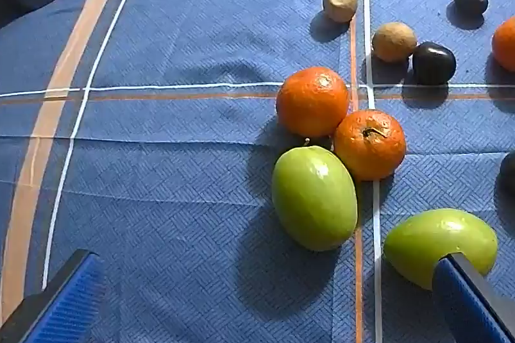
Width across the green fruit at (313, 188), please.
About 39 mm
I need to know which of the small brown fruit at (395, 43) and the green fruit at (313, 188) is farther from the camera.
The small brown fruit
